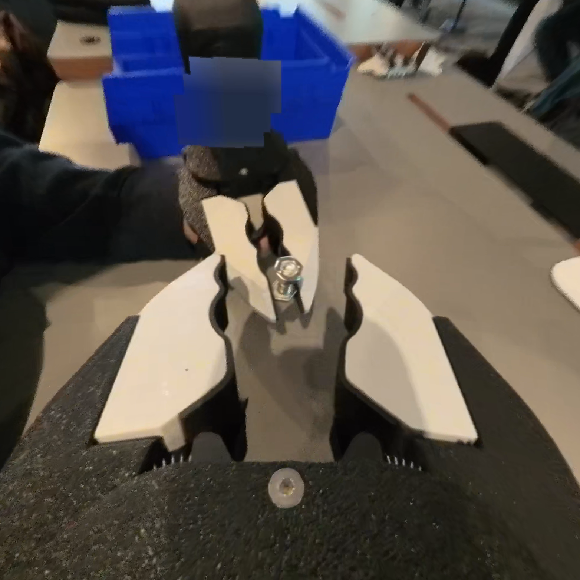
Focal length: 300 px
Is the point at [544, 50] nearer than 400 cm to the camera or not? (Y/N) Y.
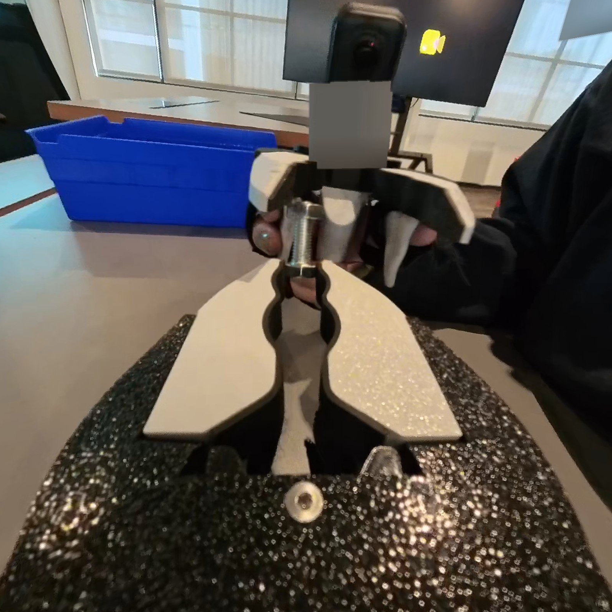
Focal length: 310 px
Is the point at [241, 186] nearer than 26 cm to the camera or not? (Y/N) N.
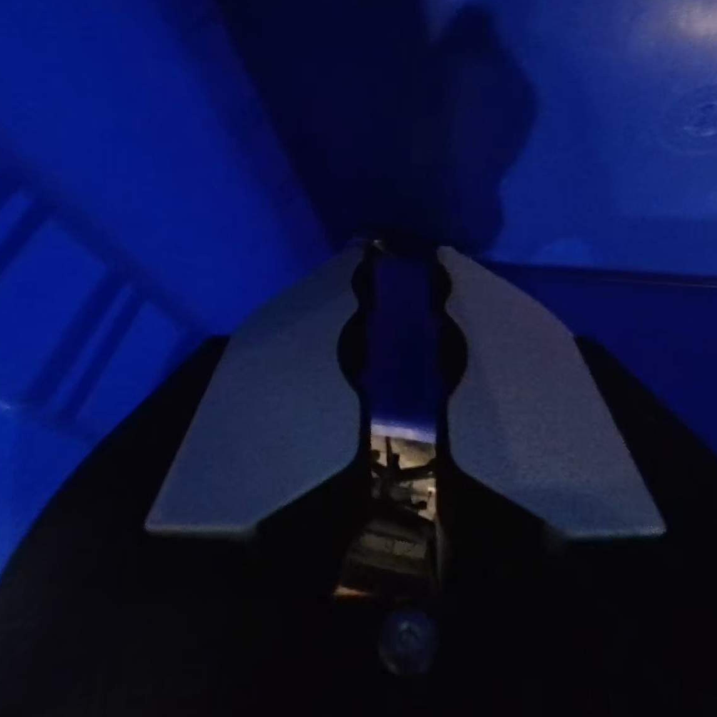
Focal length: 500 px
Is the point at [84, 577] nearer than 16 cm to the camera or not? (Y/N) Y.
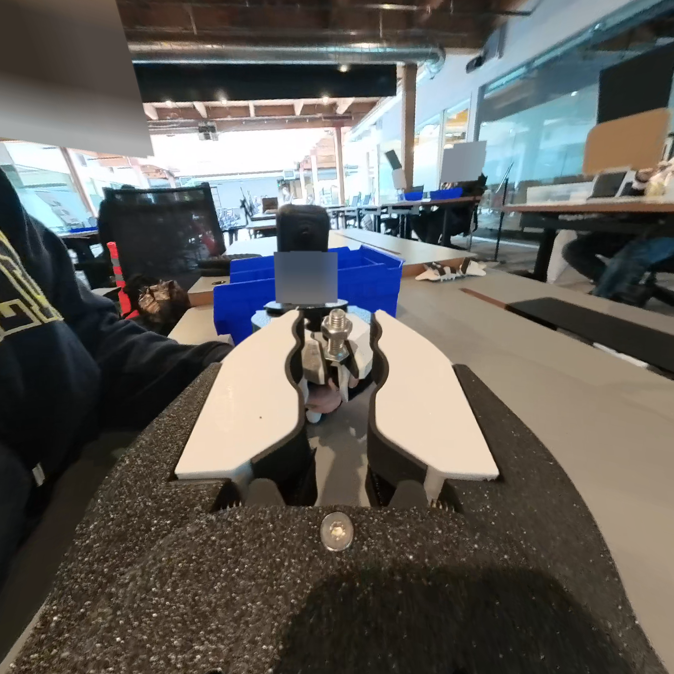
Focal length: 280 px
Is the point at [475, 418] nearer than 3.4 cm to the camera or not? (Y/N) N.
